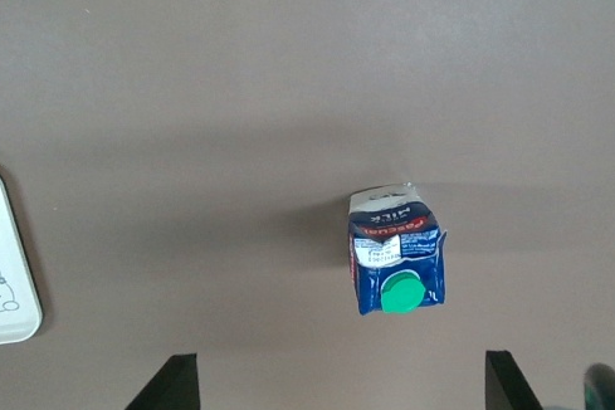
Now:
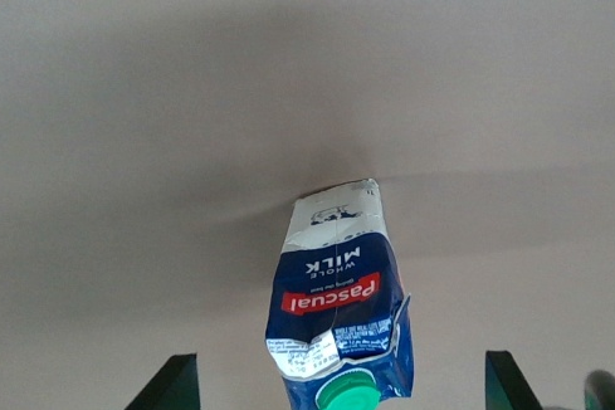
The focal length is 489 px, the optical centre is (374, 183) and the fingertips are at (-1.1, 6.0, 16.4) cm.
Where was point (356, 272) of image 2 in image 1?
[408, 218]
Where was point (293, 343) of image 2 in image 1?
[372, 242]
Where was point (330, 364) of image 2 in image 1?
[395, 260]
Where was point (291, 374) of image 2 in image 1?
[368, 263]
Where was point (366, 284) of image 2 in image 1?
[417, 222]
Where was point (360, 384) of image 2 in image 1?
[413, 277]
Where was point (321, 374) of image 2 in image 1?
[389, 264]
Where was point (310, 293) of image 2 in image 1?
[376, 228]
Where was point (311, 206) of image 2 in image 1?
[366, 194]
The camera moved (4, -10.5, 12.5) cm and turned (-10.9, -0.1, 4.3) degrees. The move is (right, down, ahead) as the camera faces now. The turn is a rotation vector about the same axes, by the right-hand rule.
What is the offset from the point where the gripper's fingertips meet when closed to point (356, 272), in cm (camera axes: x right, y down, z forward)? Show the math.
Match in image 1: (408, 218)
Lens distortion: small
Corrected for the turn = (408, 218) rotated by (10.9, 0.1, -4.3) degrees = (408, 122)
Shift in y = 122 - 272 = -150 px
Pixels from centre = 122 - 183 = -61 px
Depth = (focal length · move down - pixels from centre · move ahead) / shift = (489 · (-10.5) - (-61) · 12.5) / (-150) = (-5134.5 - (-762.5)) / (-150) = -4372 / (-150) = 29.1 cm
Right of the camera = (x - centre x) · depth / focal length = (356 - 374) · 29.1 / 489 = -1.1 cm
Down from the camera = (y - centre y) · depth / focal length = (272 - 183) · 29.1 / 489 = 5.3 cm
From the fingertips = (right, down, depth) - fingertips = (-1.1, 5.3, 29.1) - (-1.1, 6.0, 16.4) = (0.0, -0.7, 12.7) cm
Would the fingertips close on that exact spot? no
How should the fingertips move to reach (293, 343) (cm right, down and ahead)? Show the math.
Match in image 1: (372, 242)
Lens distortion: small
Corrected for the turn = (372, 242) rotated by (10.9, 0.1, -4.3) degrees = (374, 149)
Shift in y = 149 - 343 = -194 px
Pixels from centre = 149 - 183 = -34 px
Depth = (focal length · move down - pixels from centre · move ahead) / shift = (489 · (-10.5) - (-34) · 12.5) / (-194) = (-5134.5 - (-425)) / (-194) = -4709.5 / (-194) = 24.3 cm
Right of the camera = (x - centre x) · depth / focal length = (293 - 374) · 24.3 / 489 = -4.0 cm
Down from the camera = (y - centre y) · depth / focal length = (343 - 183) · 24.3 / 489 = 8.0 cm
From the fingertips = (right, down, depth) - fingertips = (-4.0, 8.0, 24.3) - (-1.1, 6.0, 16.4) = (-2.9, 2.0, 7.9) cm
Would the fingertips close on that exact spot? no
